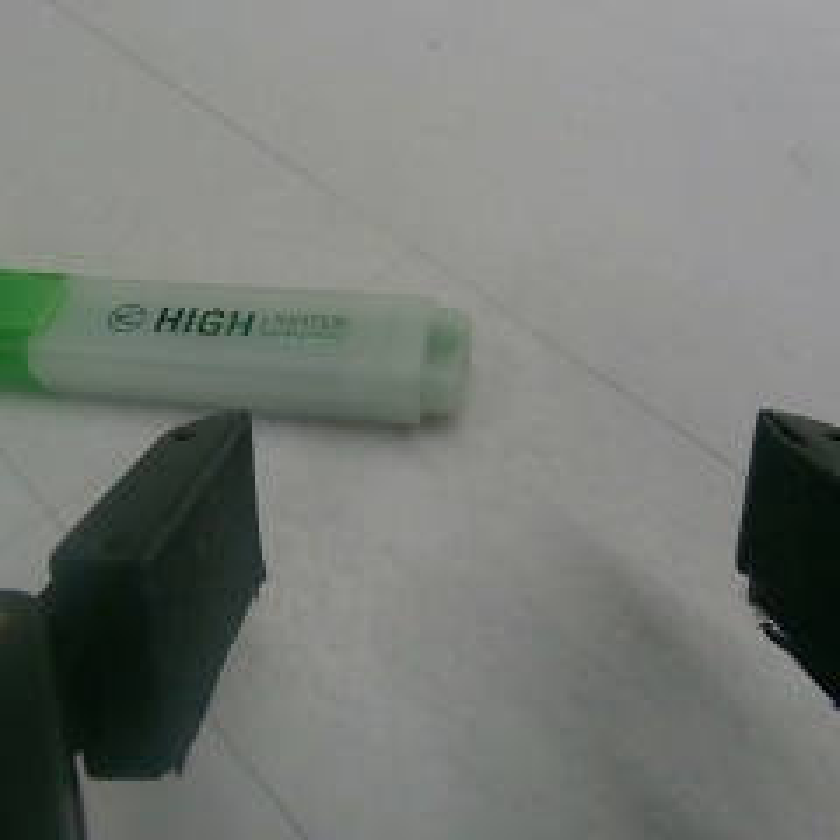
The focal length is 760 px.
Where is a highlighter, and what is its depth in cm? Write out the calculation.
Pixel: (166, 344)
Edge pixels: (152, 399), (160, 284)
Span in pixels = sqrt((160 - 152)^2 + (399 - 284)^2) = 115 px
Real span: about 2.3 cm
Distance = focal length * real span / span in pixels = 760 * 2.3 / 115 = 15.2 cm
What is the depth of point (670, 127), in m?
0.20
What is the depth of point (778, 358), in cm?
15.6
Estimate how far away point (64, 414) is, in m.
0.15
